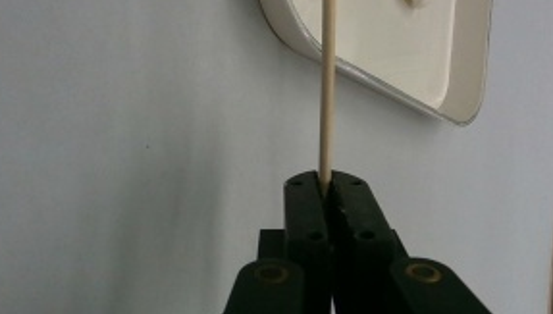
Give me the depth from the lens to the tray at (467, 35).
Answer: Around 22.5 centimetres
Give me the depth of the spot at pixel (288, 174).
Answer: Around 14.8 centimetres
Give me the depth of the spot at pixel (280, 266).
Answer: Around 6.8 centimetres
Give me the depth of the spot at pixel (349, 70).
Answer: Around 14.3 centimetres
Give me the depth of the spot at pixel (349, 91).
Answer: Around 17.3 centimetres
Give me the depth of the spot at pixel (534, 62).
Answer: Around 33.3 centimetres
